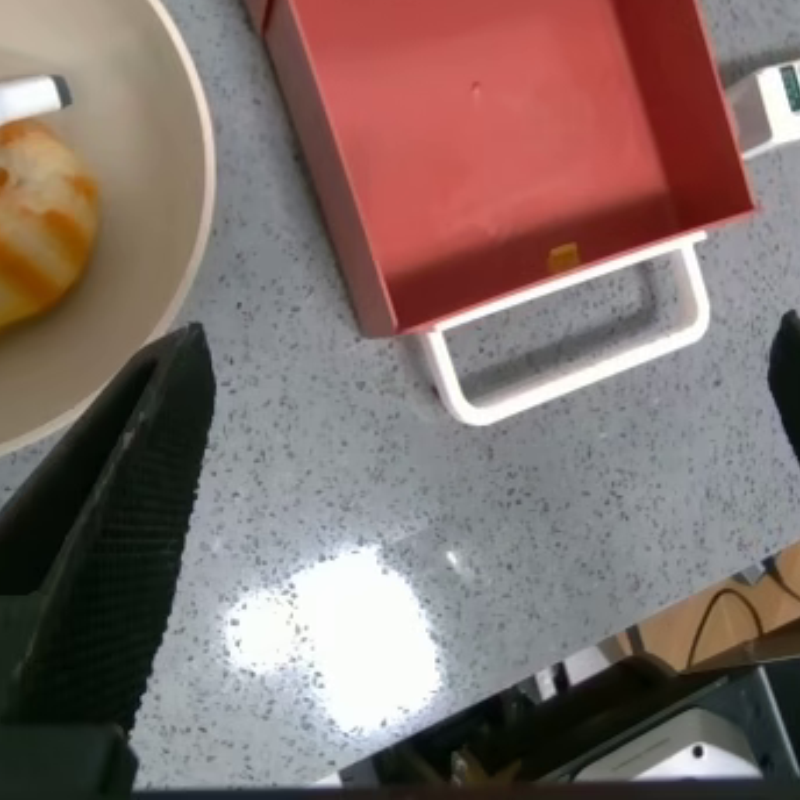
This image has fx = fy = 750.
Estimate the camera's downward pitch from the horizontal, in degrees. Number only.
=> 74
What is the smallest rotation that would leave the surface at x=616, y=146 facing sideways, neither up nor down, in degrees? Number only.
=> 89
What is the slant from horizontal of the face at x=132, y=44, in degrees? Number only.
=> 73
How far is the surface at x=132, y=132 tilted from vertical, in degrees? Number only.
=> 30
